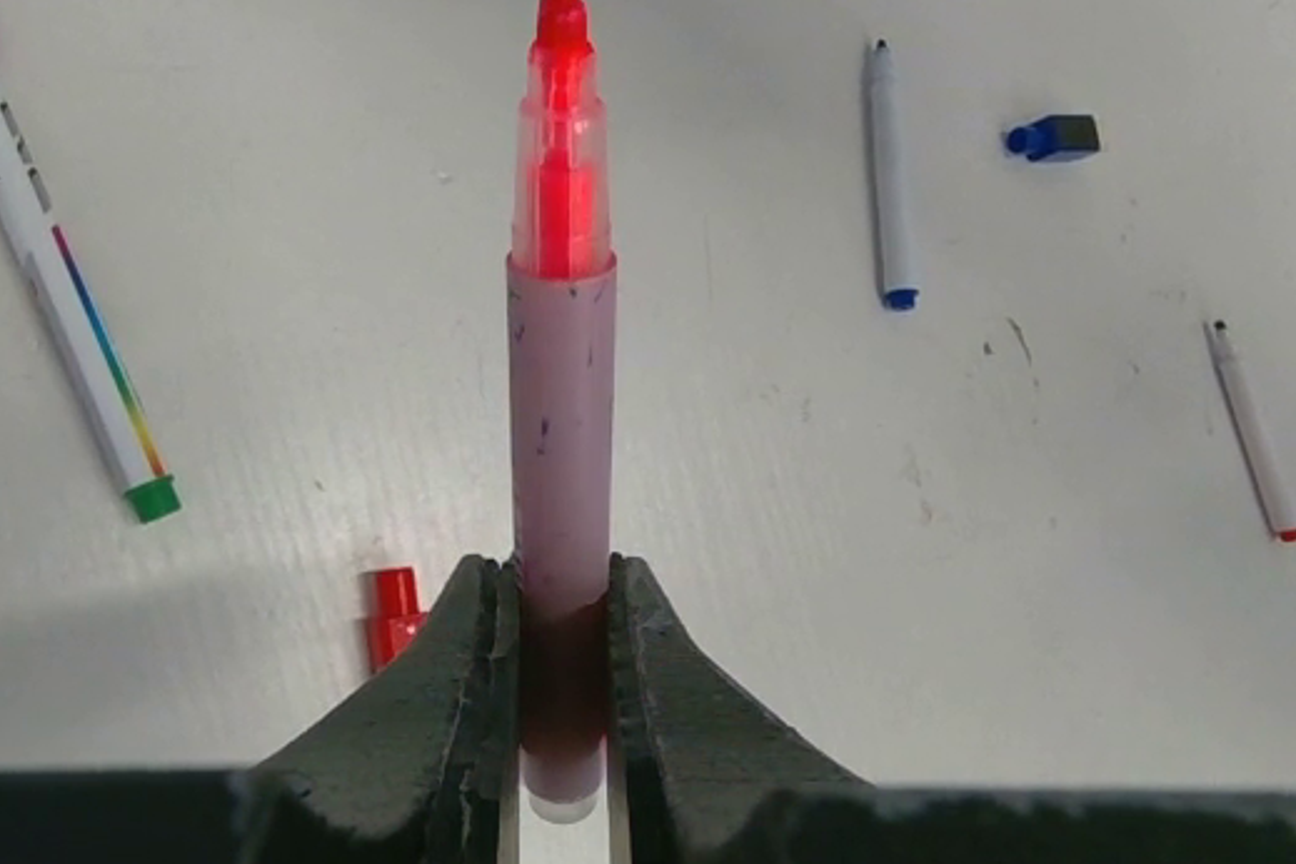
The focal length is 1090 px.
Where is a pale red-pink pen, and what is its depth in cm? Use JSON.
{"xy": [565, 365], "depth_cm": 11.1}
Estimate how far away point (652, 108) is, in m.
0.300
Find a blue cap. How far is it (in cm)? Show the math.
Pixel: (1055, 138)
Endpoints: (1004, 143), (1096, 135)
Span in the image = √((1096 − 1004)² + (143 − 135)²) = 92 px
True span ≈ 3.2 cm
Depth = focal length × true span / span in the image = 1090 × 3.2 / 92 = 37.9 cm
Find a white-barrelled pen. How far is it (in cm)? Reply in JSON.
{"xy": [46, 225], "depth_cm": 21.9}
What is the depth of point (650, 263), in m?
0.293
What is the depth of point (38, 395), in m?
0.222
